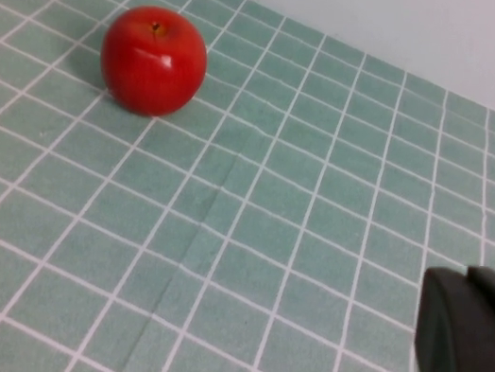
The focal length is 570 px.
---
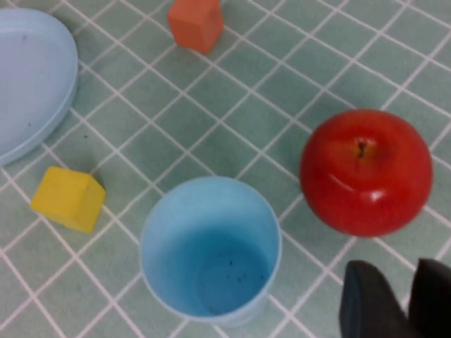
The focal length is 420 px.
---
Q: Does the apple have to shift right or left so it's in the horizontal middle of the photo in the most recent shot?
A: left
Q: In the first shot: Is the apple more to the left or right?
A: left
